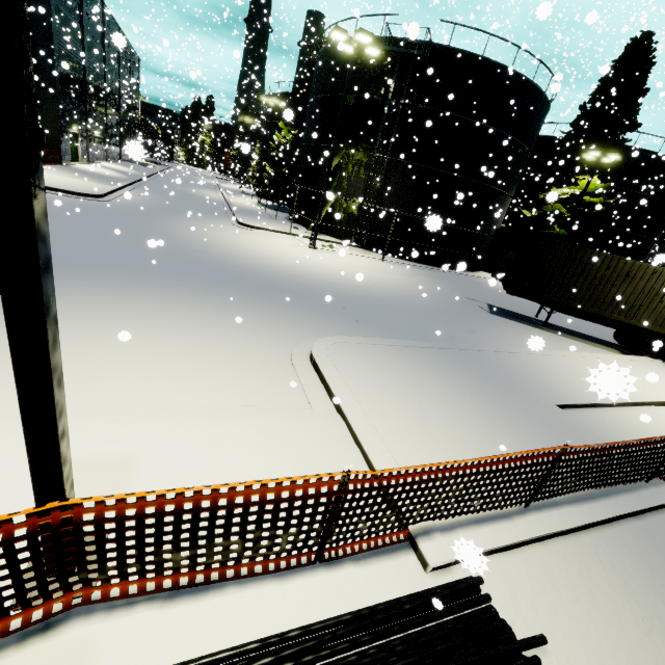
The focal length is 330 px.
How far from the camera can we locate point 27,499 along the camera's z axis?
325 centimetres

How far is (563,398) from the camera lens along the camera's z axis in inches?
318

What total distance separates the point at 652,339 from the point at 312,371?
15.6 metres

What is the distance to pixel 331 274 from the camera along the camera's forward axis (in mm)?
15156

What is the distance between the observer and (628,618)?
11.7 ft

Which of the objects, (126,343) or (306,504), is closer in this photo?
(306,504)

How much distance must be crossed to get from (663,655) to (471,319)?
1140cm

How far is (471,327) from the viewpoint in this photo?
12.7m

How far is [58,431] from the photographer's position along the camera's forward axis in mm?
2180

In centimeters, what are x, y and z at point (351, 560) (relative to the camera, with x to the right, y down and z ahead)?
(20, 236, 343)

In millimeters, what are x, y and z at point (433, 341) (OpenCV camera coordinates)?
(3159, 275, 10367)

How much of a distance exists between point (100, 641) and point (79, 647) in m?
0.13

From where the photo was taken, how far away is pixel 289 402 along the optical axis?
580 cm

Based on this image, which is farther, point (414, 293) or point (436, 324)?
point (414, 293)

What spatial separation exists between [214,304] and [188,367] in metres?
3.23

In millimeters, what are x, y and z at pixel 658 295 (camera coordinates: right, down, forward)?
(12973, -1469, 13242)

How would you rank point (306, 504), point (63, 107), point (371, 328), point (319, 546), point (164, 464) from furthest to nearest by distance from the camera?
point (63, 107) > point (371, 328) > point (164, 464) > point (319, 546) > point (306, 504)

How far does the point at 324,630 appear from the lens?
2814 mm

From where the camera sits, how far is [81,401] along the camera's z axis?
4.70 metres

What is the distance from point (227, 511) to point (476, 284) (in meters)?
22.9

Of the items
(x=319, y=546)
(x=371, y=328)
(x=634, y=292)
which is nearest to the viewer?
(x=319, y=546)

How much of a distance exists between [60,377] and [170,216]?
1936 cm

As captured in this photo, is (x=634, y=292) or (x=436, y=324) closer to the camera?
(x=436, y=324)
